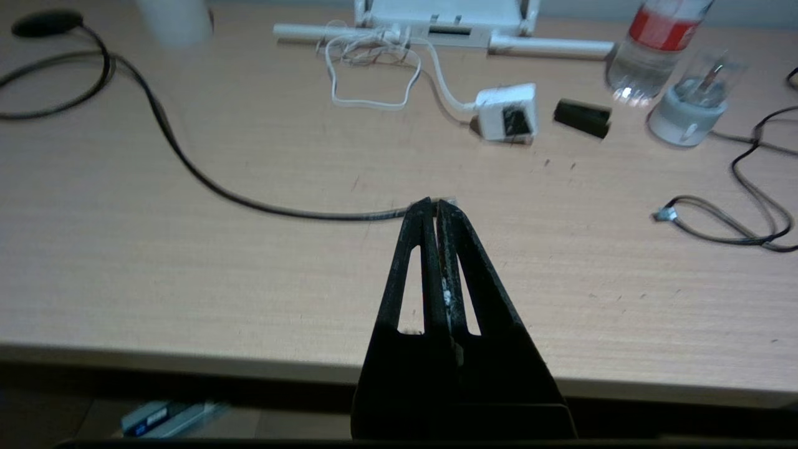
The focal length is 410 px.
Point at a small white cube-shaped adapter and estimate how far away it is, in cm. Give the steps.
Location: (505, 103)
Endpoints: (478, 116), (536, 112)
Apparent size = sqrt((536 - 478)^2 + (116 - 112)^2) = 58 px
Actual size ≈ 5.6 cm
Distance = focal length * actual size / apparent size = 410 * 5.6 / 58 = 39.6 cm
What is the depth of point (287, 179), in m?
0.385
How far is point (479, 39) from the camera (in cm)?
53.6
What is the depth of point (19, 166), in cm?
39.1
